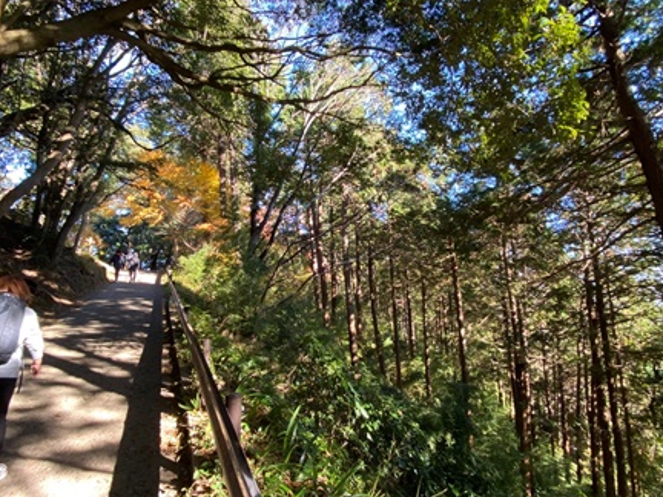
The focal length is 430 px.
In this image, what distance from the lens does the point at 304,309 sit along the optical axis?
11.1 m

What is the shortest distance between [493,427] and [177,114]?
56.5 ft

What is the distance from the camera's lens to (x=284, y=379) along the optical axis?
6.55 meters

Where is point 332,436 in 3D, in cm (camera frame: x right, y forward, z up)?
(1, 509, -225)

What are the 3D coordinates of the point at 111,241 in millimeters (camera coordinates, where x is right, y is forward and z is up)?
(-25408, 49485, 762)

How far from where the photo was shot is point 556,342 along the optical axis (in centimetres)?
1784

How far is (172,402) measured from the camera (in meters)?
5.54

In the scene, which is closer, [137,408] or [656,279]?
[137,408]

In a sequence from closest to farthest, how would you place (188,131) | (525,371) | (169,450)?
(169,450)
(188,131)
(525,371)

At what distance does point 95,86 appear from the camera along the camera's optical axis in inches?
496

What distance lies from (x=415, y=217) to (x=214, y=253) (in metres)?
6.83

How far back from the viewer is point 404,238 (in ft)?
50.0

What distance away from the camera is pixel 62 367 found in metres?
6.43

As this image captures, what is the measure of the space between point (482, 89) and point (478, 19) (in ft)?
2.49

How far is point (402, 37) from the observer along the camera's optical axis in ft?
20.0

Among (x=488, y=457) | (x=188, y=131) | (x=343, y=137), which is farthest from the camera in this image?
(x=188, y=131)

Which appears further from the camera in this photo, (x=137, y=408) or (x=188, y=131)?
(x=188, y=131)

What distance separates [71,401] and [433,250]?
11108mm

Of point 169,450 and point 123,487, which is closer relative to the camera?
point 123,487

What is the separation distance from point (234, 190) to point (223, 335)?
34.6 feet

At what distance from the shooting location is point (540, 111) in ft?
14.9

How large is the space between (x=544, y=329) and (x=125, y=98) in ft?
59.2

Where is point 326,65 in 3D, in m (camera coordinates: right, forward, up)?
(-0.18, 14.38, 6.13)
